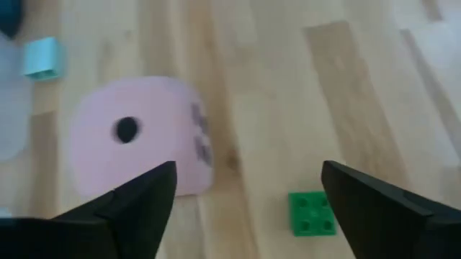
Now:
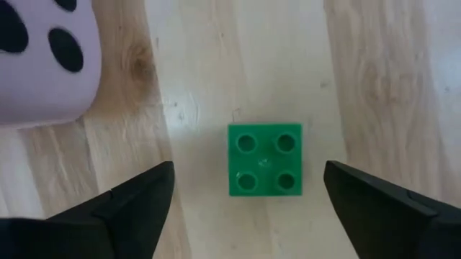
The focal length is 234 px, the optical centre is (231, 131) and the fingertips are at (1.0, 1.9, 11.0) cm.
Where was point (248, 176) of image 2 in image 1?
[305, 222]
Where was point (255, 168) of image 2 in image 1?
[309, 217]
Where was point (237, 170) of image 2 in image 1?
[298, 218]
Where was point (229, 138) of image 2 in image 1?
[290, 200]
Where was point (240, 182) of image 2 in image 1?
[300, 226]
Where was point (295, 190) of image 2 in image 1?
[332, 231]
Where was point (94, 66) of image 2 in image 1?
[213, 163]
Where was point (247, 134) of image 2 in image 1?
[302, 198]
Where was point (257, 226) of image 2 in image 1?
out of view
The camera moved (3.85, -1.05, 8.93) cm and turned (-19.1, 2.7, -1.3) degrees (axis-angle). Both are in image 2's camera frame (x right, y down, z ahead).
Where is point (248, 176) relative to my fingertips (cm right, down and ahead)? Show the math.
Match in image 1: (305, 222)
Lens distortion: small
Corrected for the turn = (305, 222) rotated by (19.1, -2.7, 1.3) degrees = (287, 141)
Disparity in x = 287 - 248 = 39 px
Pixels from centre = 287 - 231 = 56 px
Depth = (focal length * move right - pixels from centre * move ahead) / disparity = (234 * 3.85 - 56 * 8.93) / 39 = (900.9 - 500.08) / 39 = 400.82 / 39 = 10.3 cm
Right of the camera = (x - centre x) * depth / focal length = (248 - 231) * 10.3 / 234 = 0.7 cm
Down from the camera = (y - centre y) * depth / focal length = (176 - 131) * 10.3 / 234 = 2.0 cm
From the fingertips = (right, down, depth) - fingertips = (0.7, 2.0, 10.3) - (1.0, 1.9, 11.0) = (-0.3, 0.1, -0.7) cm
Between the fingers? yes
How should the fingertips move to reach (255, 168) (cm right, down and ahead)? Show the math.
Match in image 1: (309, 217)
Lens distortion: small
Corrected for the turn = (309, 217) rotated by (19.1, -2.7, 1.3) degrees = (291, 136)
Disparity in x = 291 - 255 = 36 px
Pixels from centre = 291 - 231 = 60 px
Depth = (focal length * move right - pixels from centre * move ahead) / disparity = (234 * 3.85 - 60 * 8.93) / 36 = (900.9 - 535.8) / 36 = 365.1 / 36 = 10.1 cm
Right of the camera = (x - centre x) * depth / focal length = (255 - 231) * 10.1 / 234 = 1.0 cm
Down from the camera = (y - centre y) * depth / focal length = (168 - 131) * 10.1 / 234 = 1.6 cm
From the fingertips = (right, down, depth) - fingertips = (1.0, 1.6, 10.1) - (1.0, 1.9, 11.0) = (0.0, -0.3, -0.9) cm
Between the fingers? yes
